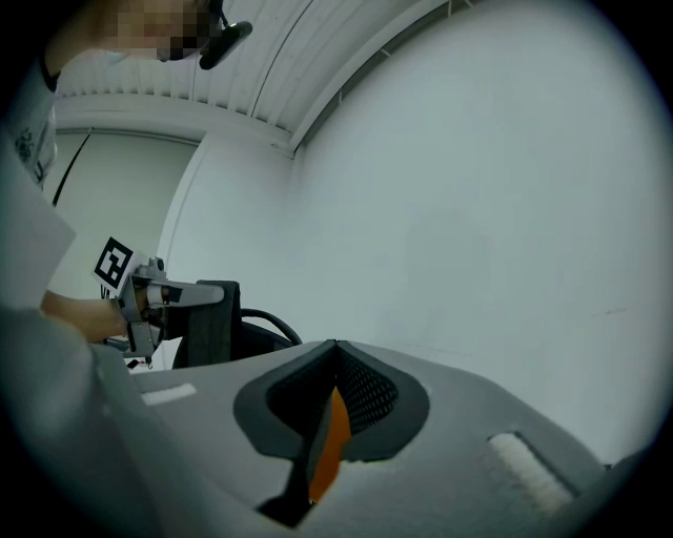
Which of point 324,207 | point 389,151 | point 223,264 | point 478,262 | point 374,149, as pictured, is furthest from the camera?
point 223,264

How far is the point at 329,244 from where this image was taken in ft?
2.621

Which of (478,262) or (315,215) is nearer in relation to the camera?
(478,262)

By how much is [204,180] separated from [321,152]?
3.312 ft

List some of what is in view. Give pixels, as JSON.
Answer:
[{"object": "backpack", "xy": [216, 321]}]

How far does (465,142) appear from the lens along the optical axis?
1.039ft

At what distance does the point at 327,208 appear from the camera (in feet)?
2.880

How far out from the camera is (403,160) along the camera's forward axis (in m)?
0.502

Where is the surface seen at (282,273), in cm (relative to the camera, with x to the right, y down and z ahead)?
(-46.2, 5.8, 128.6)

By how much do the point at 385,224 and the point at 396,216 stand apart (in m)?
0.050

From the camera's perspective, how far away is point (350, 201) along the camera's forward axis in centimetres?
71.9

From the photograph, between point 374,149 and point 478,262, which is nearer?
point 478,262

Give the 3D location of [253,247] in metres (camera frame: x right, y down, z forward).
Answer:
(-0.681, -0.158, 1.203)

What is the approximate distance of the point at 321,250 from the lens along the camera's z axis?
85.5 centimetres

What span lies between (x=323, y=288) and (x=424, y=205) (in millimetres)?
568

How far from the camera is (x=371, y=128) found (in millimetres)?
667

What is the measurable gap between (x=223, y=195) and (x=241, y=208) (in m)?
0.192

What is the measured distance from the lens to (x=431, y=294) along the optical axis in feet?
1.242
